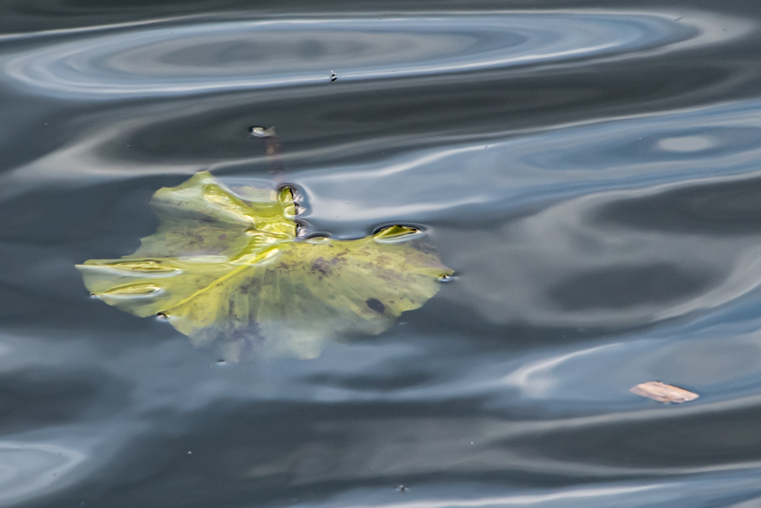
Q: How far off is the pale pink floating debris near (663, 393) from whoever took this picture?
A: I'd say 29.7 centimetres.
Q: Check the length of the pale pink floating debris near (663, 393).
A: Roughly 2.2 centimetres.
